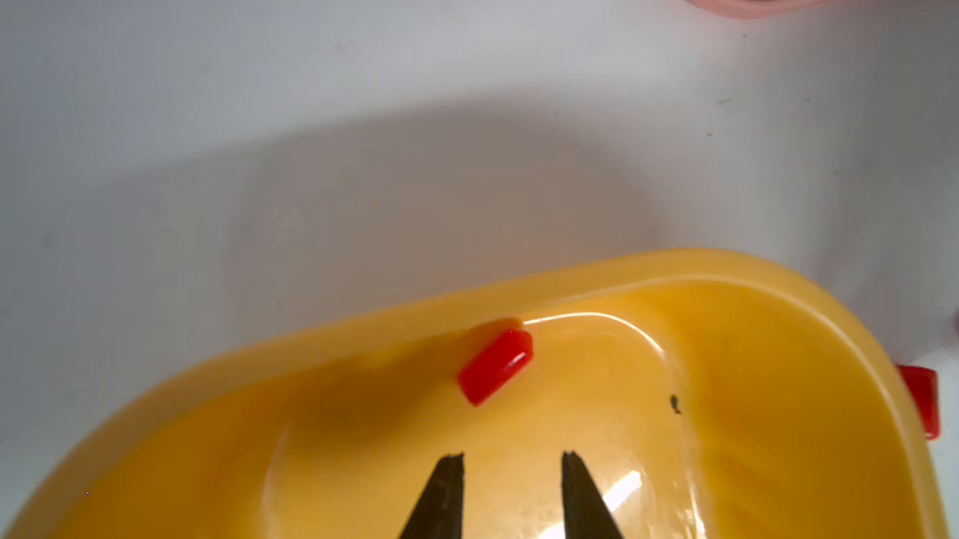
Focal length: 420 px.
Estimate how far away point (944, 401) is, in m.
0.15
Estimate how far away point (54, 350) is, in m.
0.12
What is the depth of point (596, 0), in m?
0.14
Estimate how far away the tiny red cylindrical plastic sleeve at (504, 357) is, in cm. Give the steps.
Actual span ≈ 2.5 cm
Edges: (463, 392), (530, 335)
Span in the image = √((530 - 463)² + (392 - 335)²) = 88 px
Distance = focal length · actual span / span in the image = 420 · 2.5 / 88 = 11.9 cm
